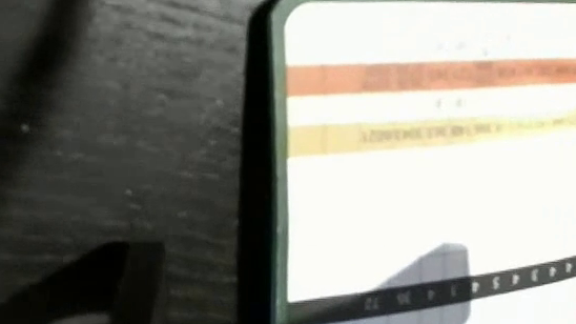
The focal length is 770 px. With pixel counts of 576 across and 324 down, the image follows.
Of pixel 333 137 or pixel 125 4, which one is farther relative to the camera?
pixel 333 137

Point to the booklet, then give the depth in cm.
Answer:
(440, 203), 18.9 cm

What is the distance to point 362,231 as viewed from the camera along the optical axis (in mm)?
180

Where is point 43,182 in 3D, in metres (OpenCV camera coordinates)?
(-0.048, 0.004, 0.148)

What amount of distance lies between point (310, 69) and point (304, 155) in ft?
0.061

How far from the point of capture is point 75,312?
15.4cm

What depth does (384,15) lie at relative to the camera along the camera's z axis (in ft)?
0.570

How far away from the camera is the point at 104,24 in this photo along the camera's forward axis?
0.149 metres

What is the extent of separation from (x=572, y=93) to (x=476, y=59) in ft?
0.112

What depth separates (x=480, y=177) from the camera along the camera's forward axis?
0.194 metres

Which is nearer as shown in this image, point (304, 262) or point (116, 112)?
point (116, 112)

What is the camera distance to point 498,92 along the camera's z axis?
19.2 centimetres

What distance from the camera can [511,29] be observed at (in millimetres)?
191

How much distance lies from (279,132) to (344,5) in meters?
0.031

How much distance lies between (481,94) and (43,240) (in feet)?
0.353

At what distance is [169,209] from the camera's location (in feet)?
0.531

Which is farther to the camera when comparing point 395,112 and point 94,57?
point 395,112

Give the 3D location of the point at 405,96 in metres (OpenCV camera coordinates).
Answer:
(0.027, -0.015, 0.180)
